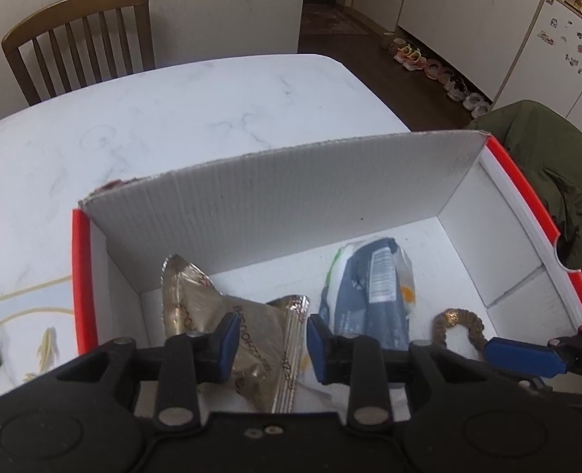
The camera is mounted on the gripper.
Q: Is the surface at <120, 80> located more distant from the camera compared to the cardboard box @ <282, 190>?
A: yes
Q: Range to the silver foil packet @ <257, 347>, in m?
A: Depth: 0.19 meters.
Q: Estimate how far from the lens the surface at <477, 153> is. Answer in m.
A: It's roughly 0.23 meters from the lens.
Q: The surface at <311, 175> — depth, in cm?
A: Close to 19 centimeters.
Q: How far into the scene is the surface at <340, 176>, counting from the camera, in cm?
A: The camera is 20 centimeters from the surface at <340, 176>.
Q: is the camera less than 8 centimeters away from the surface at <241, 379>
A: no
